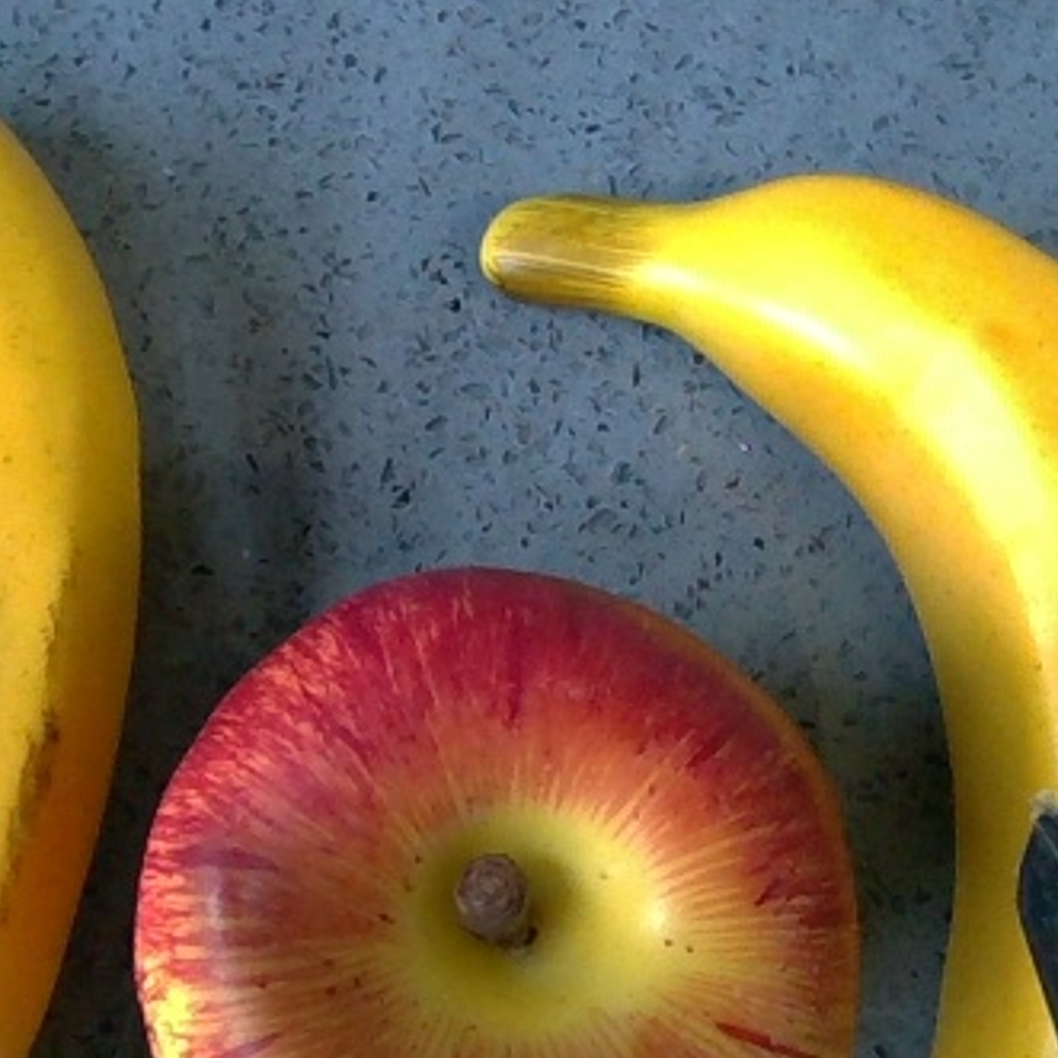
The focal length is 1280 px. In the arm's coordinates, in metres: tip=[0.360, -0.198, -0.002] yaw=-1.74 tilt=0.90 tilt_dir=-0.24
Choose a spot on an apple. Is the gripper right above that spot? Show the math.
Apple: pixel (500, 928)
Spot straight below the gripper: (461, 865)
Offset right in the picture ≈ 0.004 m
Offset up in the picture ≈ -0.005 m
Picture right, in the arm's axes = (cos(yaw), sin(yaw)) = (cos(-1.74), sin(-1.74)) = (-0.168, -0.986)
Picture up, in the arm's axes = (-sin(yaw), cos(yaw)) = (0.986, -0.168)
Move = offset right × picture right + offset up × picture up = 0.004 × (-0.168, -0.986) + (-0.005) × (0.986, -0.168) = (-0.006, -0.003) m
New position = tip + move = (0.360, -0.198) + (-0.006, -0.003) = (0.354, -0.201) m
Distance to move = √((-0.006)² + (-0.003)²) = 0.007 m
Lined up (within 0.02 m)? 0.007 < 0.02, so yes
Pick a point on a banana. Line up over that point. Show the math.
Banana: pixel (1050, 487)
Spot straight below the gripper: (461, 865)
Offset right in the picture ≈ 0.074 m
Offset up in the picture ≈ 0.048 m
Picture right, in the arm's axes = (cos(yaw), sin(yaw)) = (cos(-1.74), sin(-1.74)) = (-0.168, -0.986)
Picture up, in the arm's axes = (-sin(yaw), cos(yaw)) = (0.986, -0.168)
Move = offset right × picture right + offset up × picture up = 0.074 × (-0.168, -0.986) + 0.048 × (0.986, -0.168) = (0.035, -0.081) m
New position = tip + move = (0.360, -0.198) + (0.035, -0.081) = (0.395, -0.279) m
Distance to move = √(0.035² + (-0.081)²) = 0.088 m
Lined up to begin with (within 0.02 m)? 0.088 ≥ 0.02, so no
